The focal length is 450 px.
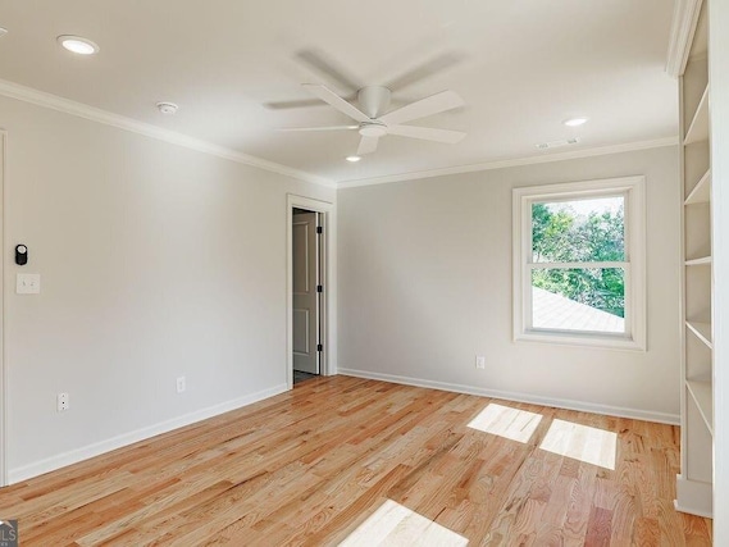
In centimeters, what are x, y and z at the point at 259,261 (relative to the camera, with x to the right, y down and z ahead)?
(-106, -12, 443)

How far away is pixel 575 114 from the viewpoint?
3.26m

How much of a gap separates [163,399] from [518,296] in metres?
3.37

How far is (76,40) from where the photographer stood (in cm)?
212

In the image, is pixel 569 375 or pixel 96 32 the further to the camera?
pixel 569 375

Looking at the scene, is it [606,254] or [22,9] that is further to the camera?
[606,254]

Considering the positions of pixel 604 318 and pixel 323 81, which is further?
pixel 604 318

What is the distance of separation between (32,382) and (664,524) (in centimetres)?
367

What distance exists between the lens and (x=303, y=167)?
4691 mm

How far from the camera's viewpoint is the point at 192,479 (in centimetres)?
272

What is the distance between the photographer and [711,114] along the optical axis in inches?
62.5

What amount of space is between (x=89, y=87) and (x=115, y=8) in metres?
0.99

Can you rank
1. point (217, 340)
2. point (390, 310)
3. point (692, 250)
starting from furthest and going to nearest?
point (390, 310)
point (217, 340)
point (692, 250)

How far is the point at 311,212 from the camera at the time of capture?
5469 mm

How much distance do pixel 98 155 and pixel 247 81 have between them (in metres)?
1.31

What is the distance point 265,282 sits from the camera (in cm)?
451

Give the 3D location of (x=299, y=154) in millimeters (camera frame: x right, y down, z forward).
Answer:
(-619, -1125, 4181)

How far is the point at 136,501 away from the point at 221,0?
259 cm

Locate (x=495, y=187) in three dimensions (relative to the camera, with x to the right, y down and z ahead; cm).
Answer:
(132, -87, 457)

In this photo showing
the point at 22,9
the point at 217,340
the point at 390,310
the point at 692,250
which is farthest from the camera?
the point at 390,310

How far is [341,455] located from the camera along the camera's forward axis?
10.3 feet

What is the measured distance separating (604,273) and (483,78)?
8.05ft

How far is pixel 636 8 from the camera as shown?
6.53 ft
